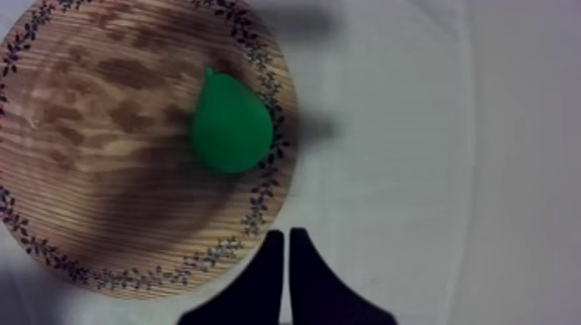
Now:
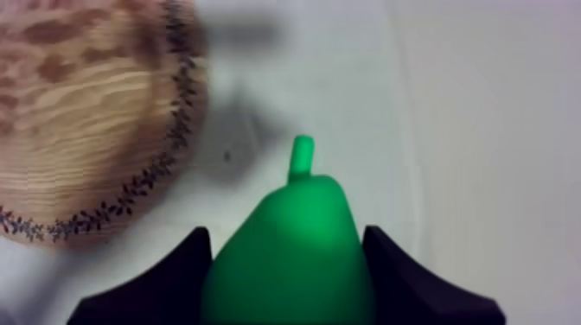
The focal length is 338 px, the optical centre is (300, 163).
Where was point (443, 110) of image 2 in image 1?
[497, 238]
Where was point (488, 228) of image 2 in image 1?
out of view
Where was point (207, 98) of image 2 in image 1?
[289, 191]
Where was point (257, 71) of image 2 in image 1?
[343, 173]
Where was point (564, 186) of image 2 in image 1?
out of view
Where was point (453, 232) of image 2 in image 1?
out of view
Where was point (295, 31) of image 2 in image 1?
[389, 138]
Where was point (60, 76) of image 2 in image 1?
[137, 127]
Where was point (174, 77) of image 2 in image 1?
[261, 164]
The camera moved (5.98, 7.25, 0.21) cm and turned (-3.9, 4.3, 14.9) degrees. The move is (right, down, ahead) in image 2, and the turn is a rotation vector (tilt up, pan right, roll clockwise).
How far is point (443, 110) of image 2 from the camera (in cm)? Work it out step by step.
Same point in image 1: (497, 238)
Lens distortion: too large to triangulate
Depth ≈ 38.7 cm
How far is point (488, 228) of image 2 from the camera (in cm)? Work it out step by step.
Same point in image 1: out of view, so can't triangulate
Depth ≈ 37.8 cm
